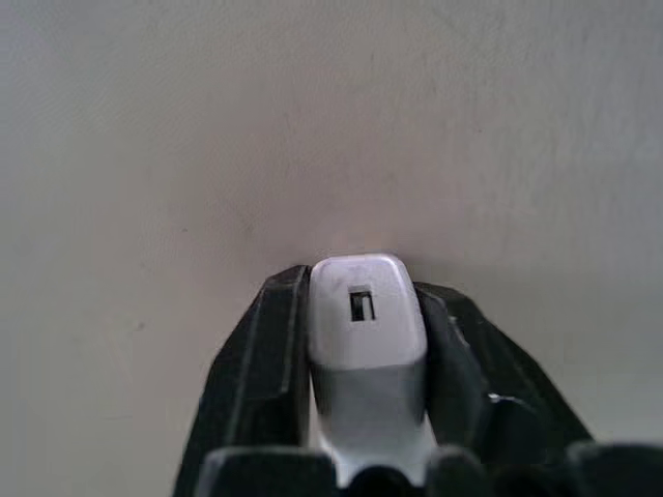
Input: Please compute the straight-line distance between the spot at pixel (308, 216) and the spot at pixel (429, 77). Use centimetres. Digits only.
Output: 4
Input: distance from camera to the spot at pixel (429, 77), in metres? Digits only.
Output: 0.09
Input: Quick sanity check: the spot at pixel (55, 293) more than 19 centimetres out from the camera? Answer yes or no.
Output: No.
